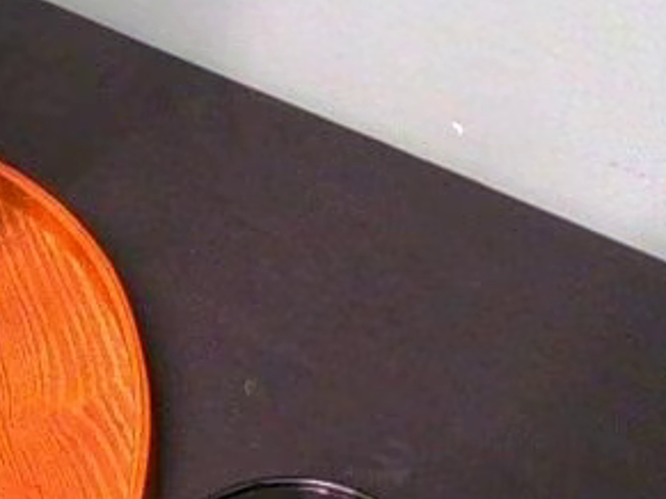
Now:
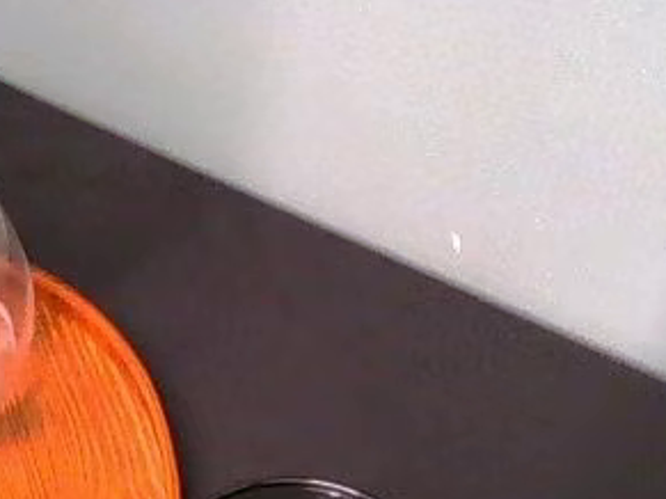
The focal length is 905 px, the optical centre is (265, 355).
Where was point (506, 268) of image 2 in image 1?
[511, 158]
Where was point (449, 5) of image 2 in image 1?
out of view
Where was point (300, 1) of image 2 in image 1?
out of view
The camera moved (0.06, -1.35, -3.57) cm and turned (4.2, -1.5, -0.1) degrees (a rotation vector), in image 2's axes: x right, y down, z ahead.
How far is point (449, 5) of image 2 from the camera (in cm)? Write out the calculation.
Same point in image 1: out of view, so can't triangulate
Depth by eye ~ 33.2 cm
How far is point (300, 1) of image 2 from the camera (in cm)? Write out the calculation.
Same point in image 1: out of view, so can't triangulate
Depth by eye ~ 37.5 cm
